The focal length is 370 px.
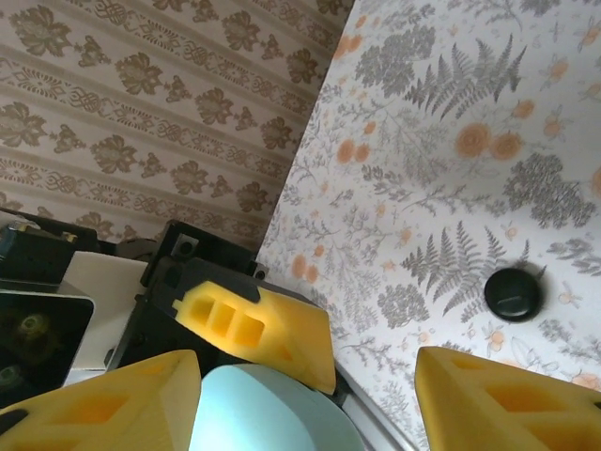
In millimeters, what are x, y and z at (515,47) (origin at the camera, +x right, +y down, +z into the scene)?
(227, -191, 389)

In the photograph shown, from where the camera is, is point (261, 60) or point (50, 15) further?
point (261, 60)

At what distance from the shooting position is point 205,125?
0.683 meters

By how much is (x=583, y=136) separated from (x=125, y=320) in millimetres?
380

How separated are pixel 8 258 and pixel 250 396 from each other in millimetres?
93

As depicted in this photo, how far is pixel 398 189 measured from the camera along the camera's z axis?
47.7 cm

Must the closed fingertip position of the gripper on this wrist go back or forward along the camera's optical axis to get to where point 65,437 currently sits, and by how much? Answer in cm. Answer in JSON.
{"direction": "back", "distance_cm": 3.5}

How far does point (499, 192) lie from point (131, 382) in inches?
15.01

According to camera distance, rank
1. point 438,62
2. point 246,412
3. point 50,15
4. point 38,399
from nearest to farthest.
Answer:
point 38,399 → point 246,412 → point 438,62 → point 50,15

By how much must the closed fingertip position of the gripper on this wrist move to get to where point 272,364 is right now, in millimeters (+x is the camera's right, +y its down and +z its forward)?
(-11, 10, 26)

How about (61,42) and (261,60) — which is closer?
(61,42)

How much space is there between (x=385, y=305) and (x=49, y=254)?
0.385 metres

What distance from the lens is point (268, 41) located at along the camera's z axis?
686 millimetres

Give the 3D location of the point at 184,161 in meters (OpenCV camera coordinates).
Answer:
(-0.223, -0.120, 0.687)

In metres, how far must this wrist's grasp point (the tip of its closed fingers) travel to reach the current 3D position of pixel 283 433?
0.022

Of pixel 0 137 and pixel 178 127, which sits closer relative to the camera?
pixel 0 137

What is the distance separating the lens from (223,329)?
13.2cm

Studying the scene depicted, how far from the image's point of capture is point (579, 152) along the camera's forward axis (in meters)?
0.317

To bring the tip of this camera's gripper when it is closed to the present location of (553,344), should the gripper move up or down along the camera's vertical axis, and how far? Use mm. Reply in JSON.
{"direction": "down", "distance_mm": 63}

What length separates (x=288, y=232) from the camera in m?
0.668

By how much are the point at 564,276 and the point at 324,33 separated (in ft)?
2.069

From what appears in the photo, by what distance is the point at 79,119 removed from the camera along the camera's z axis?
0.585 meters

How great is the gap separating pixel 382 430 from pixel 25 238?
0.414 m

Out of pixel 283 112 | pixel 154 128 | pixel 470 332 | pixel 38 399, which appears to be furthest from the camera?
pixel 283 112

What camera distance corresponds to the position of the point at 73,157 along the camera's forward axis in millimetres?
598

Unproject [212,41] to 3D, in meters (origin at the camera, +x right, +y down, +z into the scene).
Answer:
(-0.159, -0.323, 0.641)

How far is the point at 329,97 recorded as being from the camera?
0.660 metres
